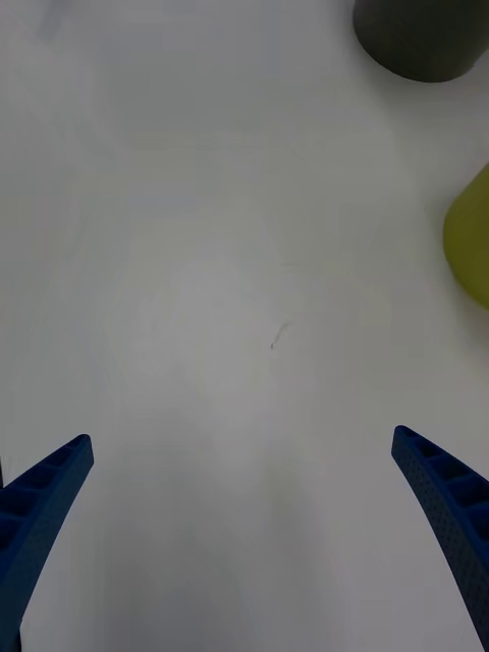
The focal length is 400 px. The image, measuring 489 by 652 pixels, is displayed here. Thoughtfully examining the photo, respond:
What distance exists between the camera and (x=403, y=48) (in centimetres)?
40.8

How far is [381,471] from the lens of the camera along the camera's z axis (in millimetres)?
329

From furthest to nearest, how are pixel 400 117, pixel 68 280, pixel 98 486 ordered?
1. pixel 400 117
2. pixel 68 280
3. pixel 98 486

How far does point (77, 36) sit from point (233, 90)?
16.9cm

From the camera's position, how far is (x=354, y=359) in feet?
1.149

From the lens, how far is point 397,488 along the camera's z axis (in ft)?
1.075

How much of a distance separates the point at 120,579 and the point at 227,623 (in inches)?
3.30

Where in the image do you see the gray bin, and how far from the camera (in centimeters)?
[422,42], 39.6 centimeters

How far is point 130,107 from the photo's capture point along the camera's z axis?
1.274 ft

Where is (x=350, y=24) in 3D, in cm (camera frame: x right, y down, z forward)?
(12.5, -34.3, 44.5)

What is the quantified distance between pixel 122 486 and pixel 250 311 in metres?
0.173

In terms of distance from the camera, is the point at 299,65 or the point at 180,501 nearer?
the point at 180,501

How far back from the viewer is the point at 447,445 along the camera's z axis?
1.125 ft

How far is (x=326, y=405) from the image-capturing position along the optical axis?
337 mm

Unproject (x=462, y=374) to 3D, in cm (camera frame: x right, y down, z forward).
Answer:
(20.1, 4.1, 36.0)

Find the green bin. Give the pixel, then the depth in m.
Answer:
(471,246), 0.351 m

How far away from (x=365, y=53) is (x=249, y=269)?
0.295 meters

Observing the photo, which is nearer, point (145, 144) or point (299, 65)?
point (145, 144)

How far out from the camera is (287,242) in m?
0.370
